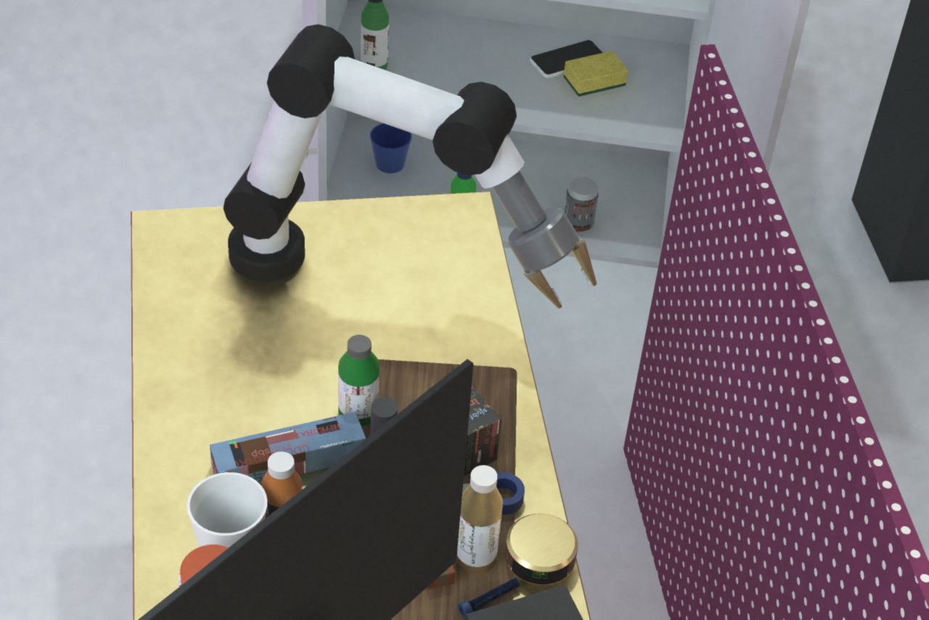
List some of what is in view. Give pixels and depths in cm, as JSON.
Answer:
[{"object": "bottle", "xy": [480, 522], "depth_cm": 188.1}, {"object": "box", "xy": [296, 440], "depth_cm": 202.8}]

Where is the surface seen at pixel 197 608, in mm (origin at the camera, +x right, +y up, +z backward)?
(-226, -252, -1391)

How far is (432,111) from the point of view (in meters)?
2.04

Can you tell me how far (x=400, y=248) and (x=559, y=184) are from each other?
1.12 m

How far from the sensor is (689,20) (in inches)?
127.31

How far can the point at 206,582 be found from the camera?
138.1cm

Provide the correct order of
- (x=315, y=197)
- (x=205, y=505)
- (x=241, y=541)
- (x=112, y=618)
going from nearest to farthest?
(x=241, y=541) < (x=205, y=505) < (x=112, y=618) < (x=315, y=197)

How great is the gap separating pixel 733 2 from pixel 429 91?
0.87 metres

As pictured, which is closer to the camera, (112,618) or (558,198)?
(112,618)

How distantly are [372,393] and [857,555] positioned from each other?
62.2 centimetres

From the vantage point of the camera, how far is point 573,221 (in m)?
3.29

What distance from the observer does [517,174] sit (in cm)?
208.1

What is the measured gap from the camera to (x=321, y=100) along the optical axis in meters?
2.02

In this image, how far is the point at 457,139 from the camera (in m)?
2.03

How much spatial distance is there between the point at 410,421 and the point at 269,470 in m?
0.41

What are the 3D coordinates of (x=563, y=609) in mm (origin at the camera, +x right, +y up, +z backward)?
(112, -338, -1864)

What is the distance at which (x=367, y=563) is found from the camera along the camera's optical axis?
63.41 inches

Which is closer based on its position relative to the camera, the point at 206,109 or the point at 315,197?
the point at 315,197
